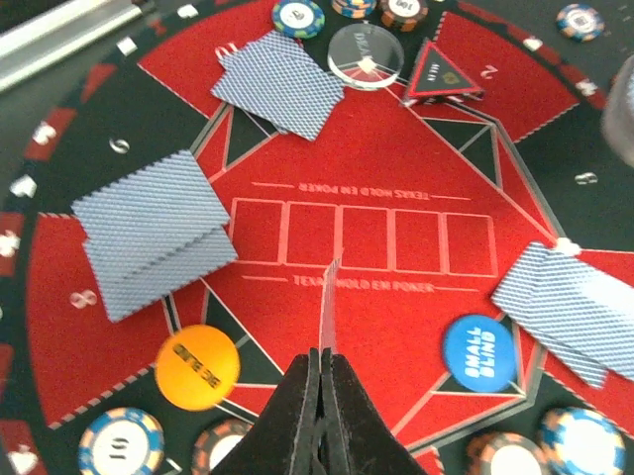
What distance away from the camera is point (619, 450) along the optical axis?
226mm

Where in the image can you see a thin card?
[329, 302]

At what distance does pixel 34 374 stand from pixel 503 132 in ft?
1.195

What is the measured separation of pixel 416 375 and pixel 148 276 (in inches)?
7.12

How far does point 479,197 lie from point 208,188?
196 millimetres

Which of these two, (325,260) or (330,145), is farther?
(330,145)

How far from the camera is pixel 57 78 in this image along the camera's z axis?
29.1cm

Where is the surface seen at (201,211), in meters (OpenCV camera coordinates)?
(-0.080, -0.020, 0.264)

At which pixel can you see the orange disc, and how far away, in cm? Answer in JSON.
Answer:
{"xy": [198, 367], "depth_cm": 23.2}

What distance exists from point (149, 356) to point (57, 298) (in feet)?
0.230

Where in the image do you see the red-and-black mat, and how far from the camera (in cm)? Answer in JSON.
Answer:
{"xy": [396, 168], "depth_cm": 28.8}

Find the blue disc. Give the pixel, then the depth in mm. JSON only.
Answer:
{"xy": [480, 352], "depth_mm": 247}

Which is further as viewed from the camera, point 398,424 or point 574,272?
point 574,272

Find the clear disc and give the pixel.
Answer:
[365,57]

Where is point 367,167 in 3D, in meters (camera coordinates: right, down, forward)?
(0.036, -0.053, 0.287)

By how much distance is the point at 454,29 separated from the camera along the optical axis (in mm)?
335

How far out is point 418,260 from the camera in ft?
0.878

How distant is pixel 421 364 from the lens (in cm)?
24.6

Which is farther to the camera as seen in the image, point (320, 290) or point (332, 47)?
point (332, 47)

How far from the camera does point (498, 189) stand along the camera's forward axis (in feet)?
0.949

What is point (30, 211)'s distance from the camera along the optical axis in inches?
10.16

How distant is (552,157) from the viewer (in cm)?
30.2
